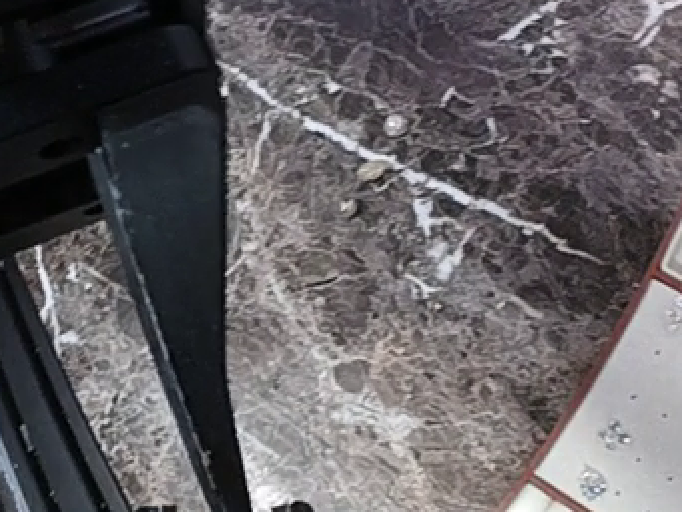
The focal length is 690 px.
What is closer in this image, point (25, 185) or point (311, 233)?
point (25, 185)

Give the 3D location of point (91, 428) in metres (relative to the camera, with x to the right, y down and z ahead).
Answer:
(-0.131, 0.095, 0.344)

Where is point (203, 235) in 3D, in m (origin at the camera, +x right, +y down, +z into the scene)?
(-0.021, -0.003, 0.106)

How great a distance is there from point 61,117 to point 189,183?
0.074ft

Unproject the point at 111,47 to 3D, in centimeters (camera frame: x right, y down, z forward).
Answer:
(-3.6, -3.3, 10.1)

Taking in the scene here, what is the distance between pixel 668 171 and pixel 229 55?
0.265 m

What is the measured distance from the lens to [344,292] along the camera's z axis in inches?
12.80

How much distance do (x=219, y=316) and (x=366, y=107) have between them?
0.268m

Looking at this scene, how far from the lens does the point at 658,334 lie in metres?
0.247

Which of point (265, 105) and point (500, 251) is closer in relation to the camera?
point (500, 251)

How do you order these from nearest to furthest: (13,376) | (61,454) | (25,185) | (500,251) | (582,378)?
(25,185) < (582,378) < (500,251) < (61,454) < (13,376)

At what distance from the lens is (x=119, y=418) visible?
339 millimetres

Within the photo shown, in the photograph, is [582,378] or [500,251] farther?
[500,251]

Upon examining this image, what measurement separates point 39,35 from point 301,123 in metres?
0.273

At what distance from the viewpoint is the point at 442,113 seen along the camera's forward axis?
0.342 meters

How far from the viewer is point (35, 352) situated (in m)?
0.375

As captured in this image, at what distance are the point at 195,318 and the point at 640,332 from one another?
0.659 ft

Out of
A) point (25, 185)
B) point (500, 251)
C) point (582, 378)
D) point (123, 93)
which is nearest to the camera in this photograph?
point (123, 93)

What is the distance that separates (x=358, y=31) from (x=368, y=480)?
0.797 ft

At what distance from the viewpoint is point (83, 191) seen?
0.456ft

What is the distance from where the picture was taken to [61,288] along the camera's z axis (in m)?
0.386

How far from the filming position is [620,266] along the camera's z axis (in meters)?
0.284

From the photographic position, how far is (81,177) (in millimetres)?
138
